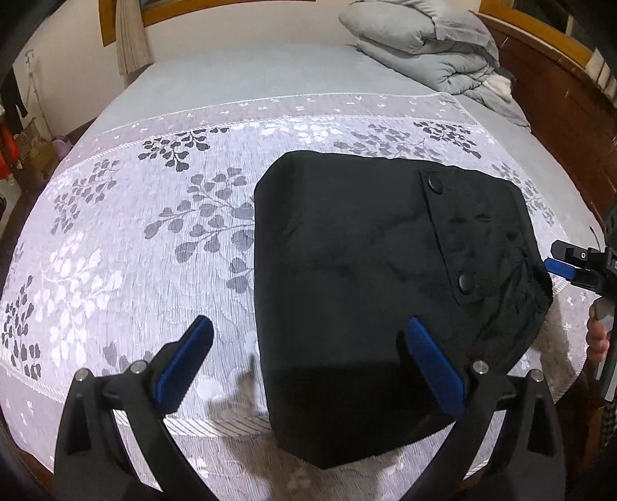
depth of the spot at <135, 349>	16.8 centimeters
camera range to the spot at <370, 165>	18.5 centimeters
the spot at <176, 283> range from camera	21.2 centimeters
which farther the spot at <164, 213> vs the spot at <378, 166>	the spot at <164, 213>
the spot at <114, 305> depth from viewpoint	18.8 centimeters
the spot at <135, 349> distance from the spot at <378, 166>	28.0 centimeters
